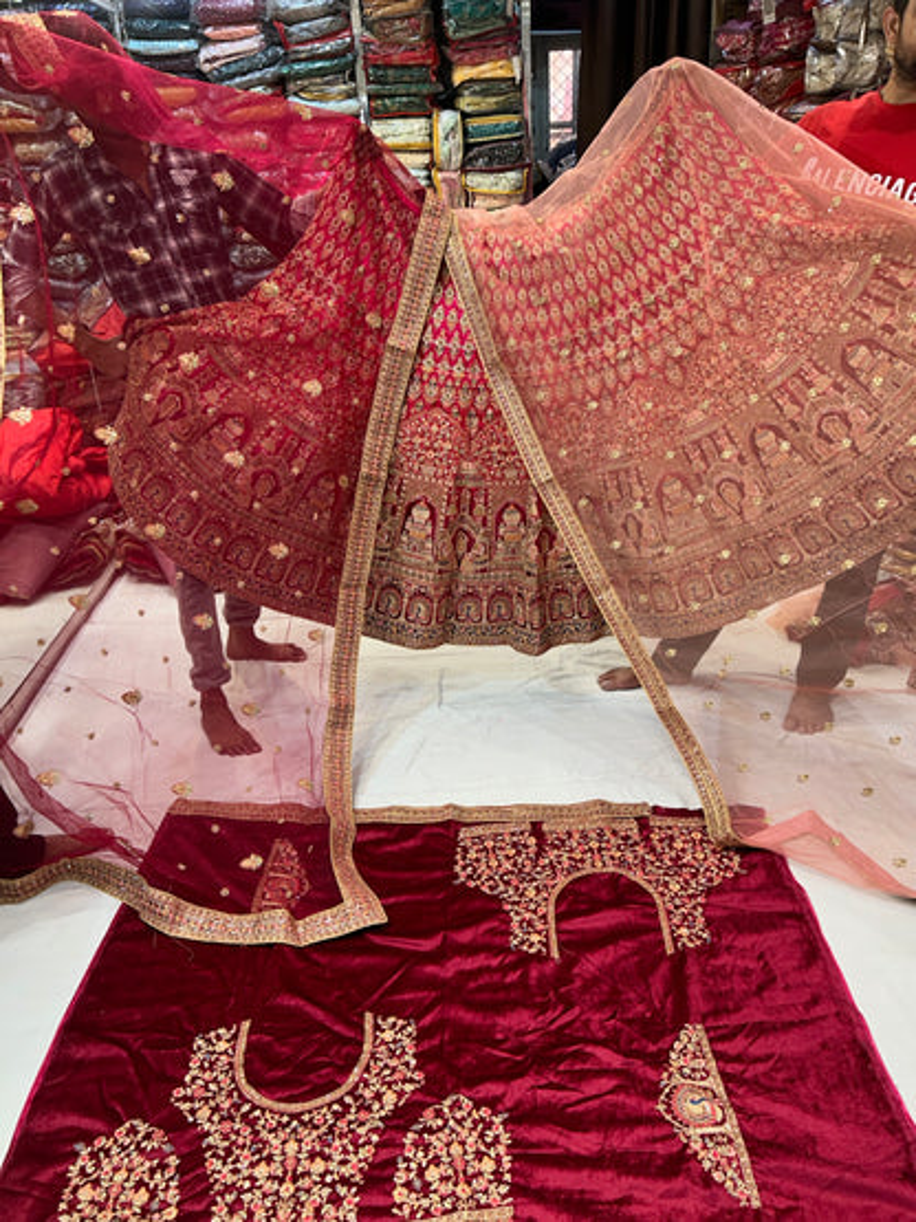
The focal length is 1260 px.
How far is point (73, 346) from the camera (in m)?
2.709
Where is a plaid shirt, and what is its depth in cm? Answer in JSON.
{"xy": [153, 225], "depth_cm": 275.1}
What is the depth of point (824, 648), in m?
3.005
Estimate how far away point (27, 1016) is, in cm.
275.3
